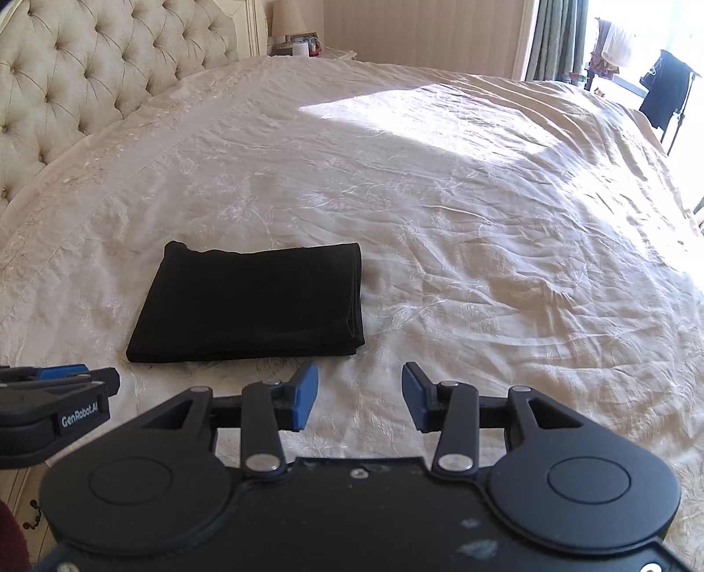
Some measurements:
### How much greater is the camera distance to pixel (340, 64) than to pixel (170, 154)?
(1) 31.5 cm
(2) 54.0 cm
2

### Let me know the depth of pixel (154, 103).
(1) 76.6 cm
(2) 37.3 cm
(3) 26.0 cm
(4) 53.4 cm
1

### Out of pixel (624, 161) and pixel (344, 28), which one is the farther away?
(1) pixel (624, 161)
(2) pixel (344, 28)
2

